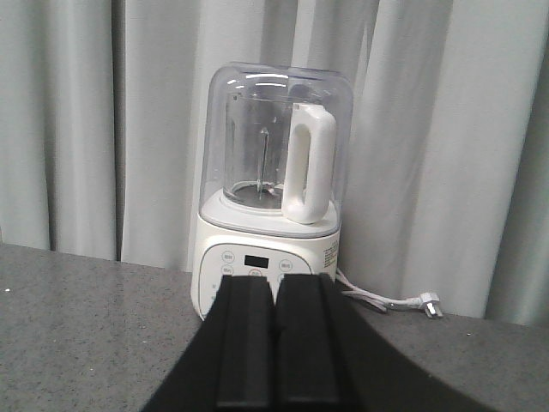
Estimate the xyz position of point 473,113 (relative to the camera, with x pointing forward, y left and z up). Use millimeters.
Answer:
(635, -294, 116)

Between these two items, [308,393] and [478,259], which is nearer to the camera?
[308,393]

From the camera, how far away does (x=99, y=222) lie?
760 millimetres

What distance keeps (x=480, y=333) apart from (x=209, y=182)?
465 millimetres

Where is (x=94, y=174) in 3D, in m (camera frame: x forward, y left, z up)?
(0.736, 0.309, 0.030)

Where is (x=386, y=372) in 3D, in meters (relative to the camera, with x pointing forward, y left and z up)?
(0.072, -0.019, -0.030)

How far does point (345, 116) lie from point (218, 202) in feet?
0.671

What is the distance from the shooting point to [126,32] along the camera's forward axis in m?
0.652

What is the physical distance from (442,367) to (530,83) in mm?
408

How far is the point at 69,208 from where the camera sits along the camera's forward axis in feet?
2.579

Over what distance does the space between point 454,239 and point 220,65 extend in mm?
455

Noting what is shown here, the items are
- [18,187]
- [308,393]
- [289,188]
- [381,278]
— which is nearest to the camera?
[308,393]

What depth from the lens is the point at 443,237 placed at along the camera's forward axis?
0.679 metres

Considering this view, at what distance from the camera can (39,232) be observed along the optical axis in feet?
2.590

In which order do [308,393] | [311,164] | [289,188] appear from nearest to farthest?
[308,393]
[311,164]
[289,188]

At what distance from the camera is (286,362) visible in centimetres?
7.7

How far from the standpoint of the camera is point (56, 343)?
0.545m

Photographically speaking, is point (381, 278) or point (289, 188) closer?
point (289, 188)

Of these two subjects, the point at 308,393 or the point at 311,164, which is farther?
the point at 311,164

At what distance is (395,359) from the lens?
0.076 m

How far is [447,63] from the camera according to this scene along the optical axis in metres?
0.636

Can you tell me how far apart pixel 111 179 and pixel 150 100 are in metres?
0.161

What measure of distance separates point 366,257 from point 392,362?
0.643 metres
